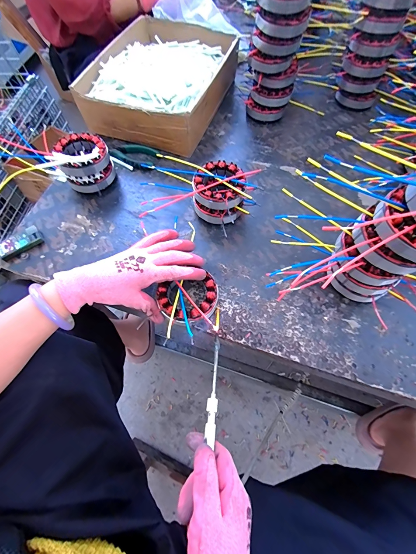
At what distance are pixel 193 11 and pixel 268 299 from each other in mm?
673

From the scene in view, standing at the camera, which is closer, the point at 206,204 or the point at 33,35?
the point at 206,204

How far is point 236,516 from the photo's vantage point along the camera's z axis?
22.8cm

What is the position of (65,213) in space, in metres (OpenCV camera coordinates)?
(-0.256, -0.114, 0.470)

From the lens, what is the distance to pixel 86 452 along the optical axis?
367mm

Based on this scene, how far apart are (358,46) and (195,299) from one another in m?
0.587

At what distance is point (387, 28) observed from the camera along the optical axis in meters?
0.481

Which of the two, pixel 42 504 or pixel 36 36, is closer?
pixel 42 504

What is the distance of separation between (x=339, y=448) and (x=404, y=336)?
58.5 centimetres

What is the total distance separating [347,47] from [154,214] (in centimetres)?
51.0

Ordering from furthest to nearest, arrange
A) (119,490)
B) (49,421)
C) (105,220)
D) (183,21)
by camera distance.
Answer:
1. (183,21)
2. (105,220)
3. (119,490)
4. (49,421)

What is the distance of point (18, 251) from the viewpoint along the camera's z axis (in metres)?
0.425

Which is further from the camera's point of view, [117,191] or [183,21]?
[183,21]

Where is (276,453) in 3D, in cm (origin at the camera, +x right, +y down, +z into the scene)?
(19.9, 51.2, 76.0)

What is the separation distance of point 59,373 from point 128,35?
697mm

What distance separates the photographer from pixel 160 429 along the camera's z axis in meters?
0.806

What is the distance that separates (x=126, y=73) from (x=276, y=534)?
30.21 inches

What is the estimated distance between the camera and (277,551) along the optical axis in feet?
1.017

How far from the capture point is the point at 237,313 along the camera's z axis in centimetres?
38.4

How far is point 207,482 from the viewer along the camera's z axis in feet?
0.788

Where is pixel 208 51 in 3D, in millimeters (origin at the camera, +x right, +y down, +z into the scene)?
(1, -518, 602)

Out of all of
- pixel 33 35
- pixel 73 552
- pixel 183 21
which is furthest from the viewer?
pixel 33 35

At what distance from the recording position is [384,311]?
0.382 meters
